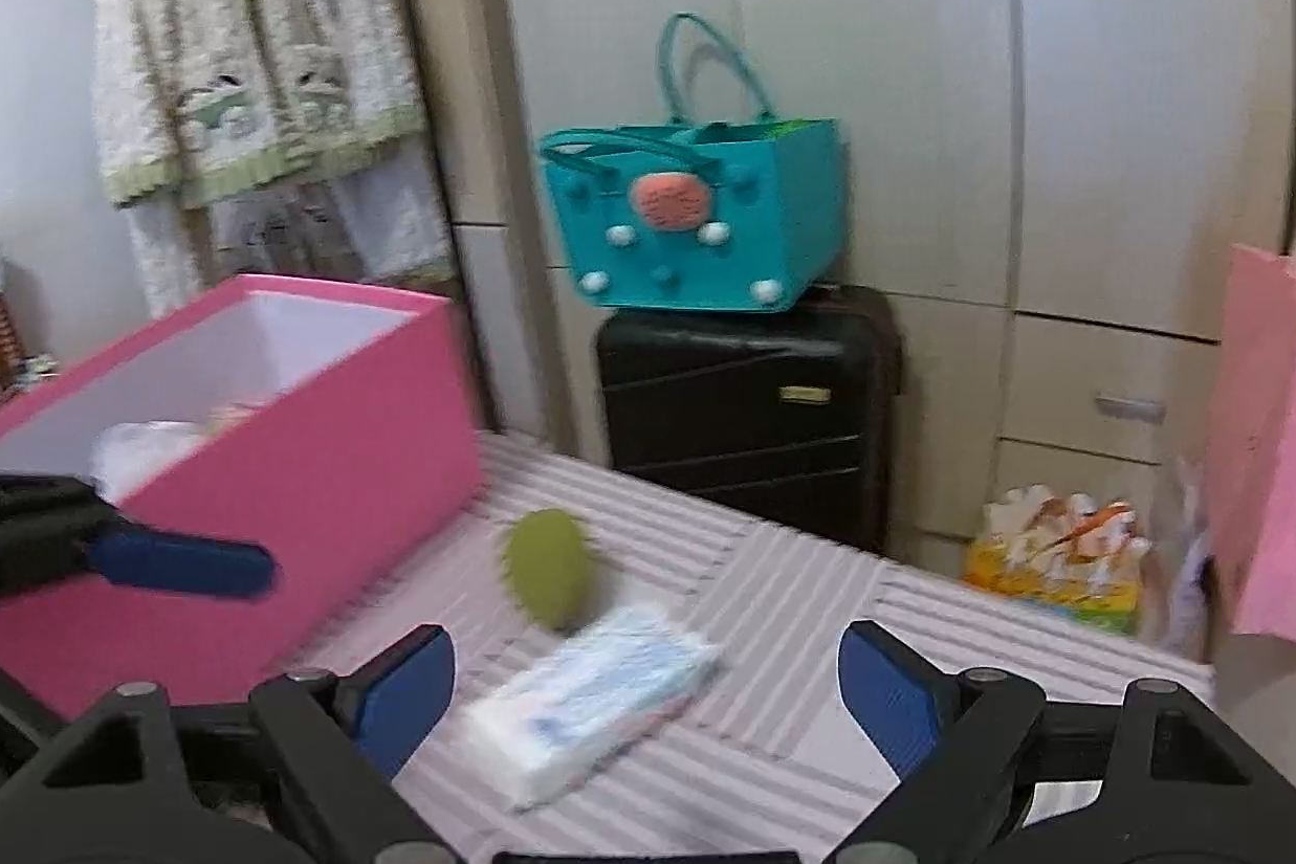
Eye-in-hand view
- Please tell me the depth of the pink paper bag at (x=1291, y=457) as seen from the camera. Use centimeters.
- Approximately 40.5 cm.
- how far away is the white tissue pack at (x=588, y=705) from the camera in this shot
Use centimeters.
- Approximately 26.2 cm.
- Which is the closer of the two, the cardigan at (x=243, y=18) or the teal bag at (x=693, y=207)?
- The teal bag.
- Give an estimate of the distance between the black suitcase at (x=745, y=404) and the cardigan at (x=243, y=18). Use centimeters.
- Approximately 97.3 cm.
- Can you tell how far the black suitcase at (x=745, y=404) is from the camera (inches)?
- Approximately 35.3 in.
